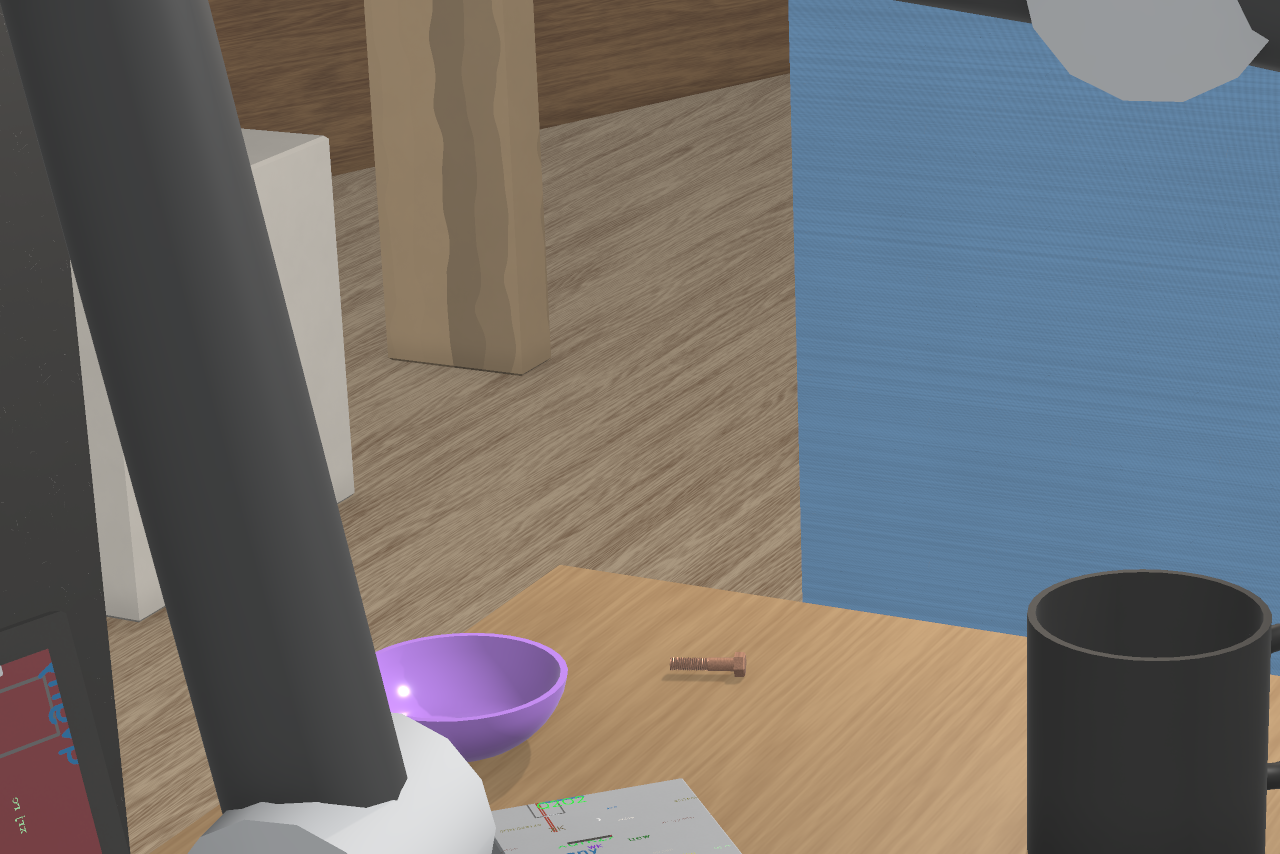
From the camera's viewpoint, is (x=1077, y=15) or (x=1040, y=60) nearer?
(x=1077, y=15)

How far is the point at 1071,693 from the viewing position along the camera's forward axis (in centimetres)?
110.2

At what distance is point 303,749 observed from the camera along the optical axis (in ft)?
3.022

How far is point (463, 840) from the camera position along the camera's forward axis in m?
0.965

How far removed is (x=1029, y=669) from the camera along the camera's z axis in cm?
112.8

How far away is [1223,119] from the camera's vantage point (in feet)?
5.083

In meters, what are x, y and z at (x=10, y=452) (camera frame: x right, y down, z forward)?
(-0.313, 0.013, 1.532)

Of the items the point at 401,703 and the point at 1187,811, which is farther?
the point at 401,703

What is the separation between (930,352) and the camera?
1666mm

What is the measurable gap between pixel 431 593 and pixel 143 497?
2299mm

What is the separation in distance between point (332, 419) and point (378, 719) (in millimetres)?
2516

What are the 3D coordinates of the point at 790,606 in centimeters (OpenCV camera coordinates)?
(6.8, 8.1, 139.7)

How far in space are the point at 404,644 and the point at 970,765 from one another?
0.800ft

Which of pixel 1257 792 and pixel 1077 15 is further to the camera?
pixel 1257 792

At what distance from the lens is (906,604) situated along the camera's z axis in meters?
1.721

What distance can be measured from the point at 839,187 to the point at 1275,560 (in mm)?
304

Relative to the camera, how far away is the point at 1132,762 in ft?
3.600
